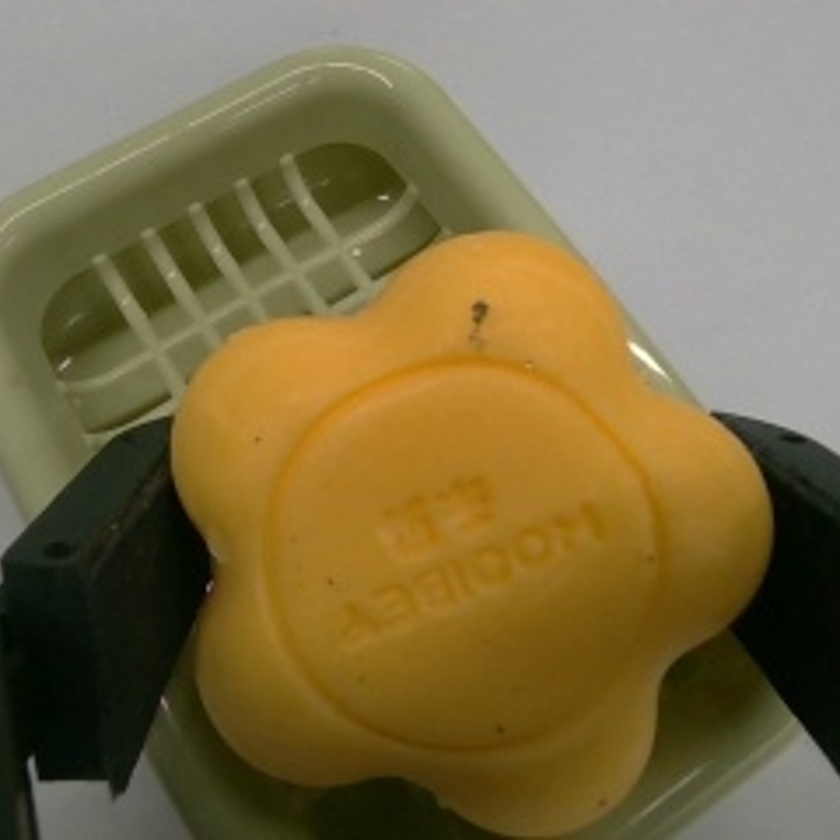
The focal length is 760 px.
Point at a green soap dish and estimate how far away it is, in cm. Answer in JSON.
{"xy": [239, 218], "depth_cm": 12.9}
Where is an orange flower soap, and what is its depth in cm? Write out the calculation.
Position in the image: (481, 516)
Edge pixels: (256, 326), (638, 774)
Apparent size = √((638 − 256)² + (774 − 326)²) = 589 px
True size ≈ 5.5 cm
Distance from the camera = focal length × true size ÷ apparent size = 760 × 5.5 ÷ 589 = 7.1 cm
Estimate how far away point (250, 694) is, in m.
0.066
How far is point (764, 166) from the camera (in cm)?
15.4
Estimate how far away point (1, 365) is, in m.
0.106
